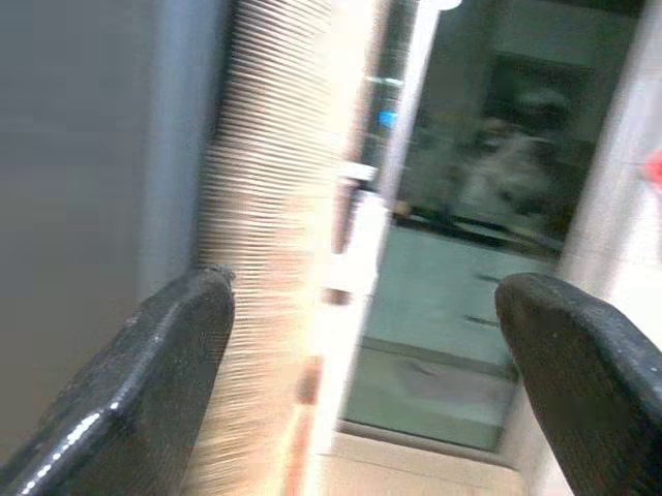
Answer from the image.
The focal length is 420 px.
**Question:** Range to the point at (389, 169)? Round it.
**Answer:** 1.01 m.

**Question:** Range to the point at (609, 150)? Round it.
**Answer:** 1.02 m.

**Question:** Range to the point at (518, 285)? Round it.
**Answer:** 0.09 m.

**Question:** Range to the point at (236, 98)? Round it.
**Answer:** 0.11 m.

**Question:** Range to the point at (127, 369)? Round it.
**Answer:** 0.06 m.

